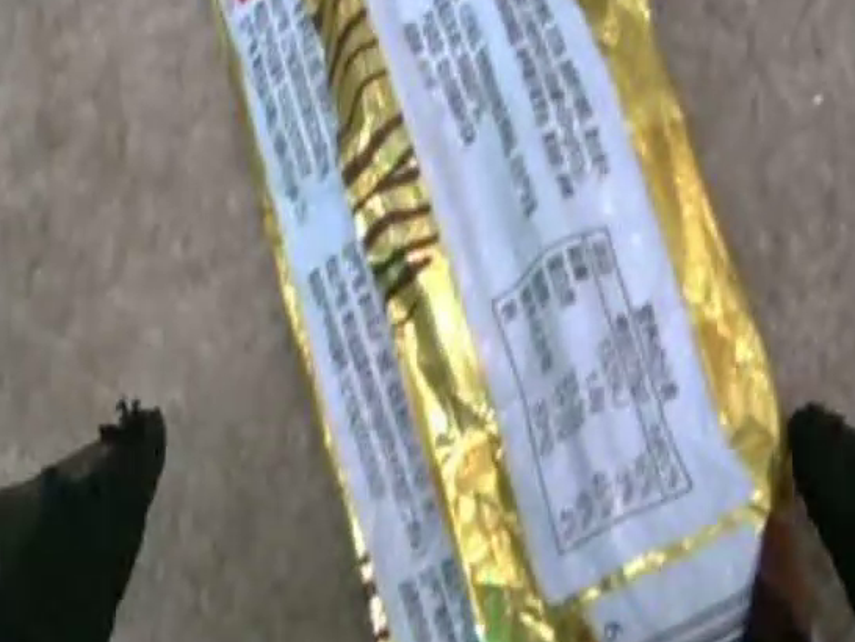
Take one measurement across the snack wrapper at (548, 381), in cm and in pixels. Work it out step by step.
Physical size: about 7.0 cm
Edges: (327, 441), (753, 326)
Size in pixels = sqrt((753 - 327)^2 + (441 - 326)^2) = 441 px
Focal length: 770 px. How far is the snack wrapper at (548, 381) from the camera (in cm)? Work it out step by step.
Depth = focal length * physical size / size in pixels = 770 * 7.0 / 441 = 12.2 cm
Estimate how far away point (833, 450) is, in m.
0.110
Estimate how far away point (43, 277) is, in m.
0.148
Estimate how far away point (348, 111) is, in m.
0.137
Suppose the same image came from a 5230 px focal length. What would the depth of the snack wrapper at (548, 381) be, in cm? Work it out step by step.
Depth = focal length * physical size / size in pixels = 5230 * 7.0 / 441 = 83.0 cm
